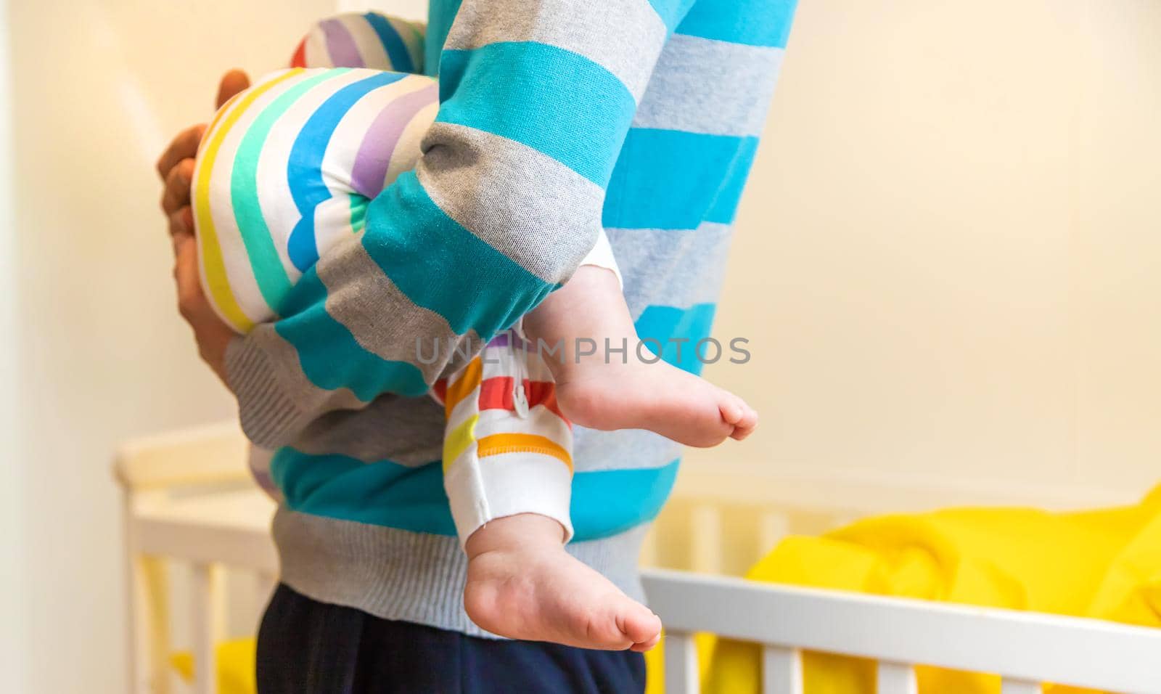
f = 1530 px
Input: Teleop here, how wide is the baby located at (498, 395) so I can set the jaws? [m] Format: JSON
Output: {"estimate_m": 0.196}
